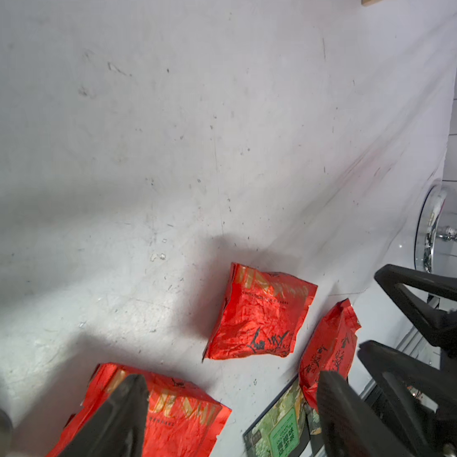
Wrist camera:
**How far is the red sachet at (267, 299) displaced sideways from the gripper fingers, in metres?**
It comes to 0.026 metres to the right.

**How far ahead of the fingertips, along the gripper's axis, is the red sachet at (267, 299), in metres?**
Looks like 0.072 metres.

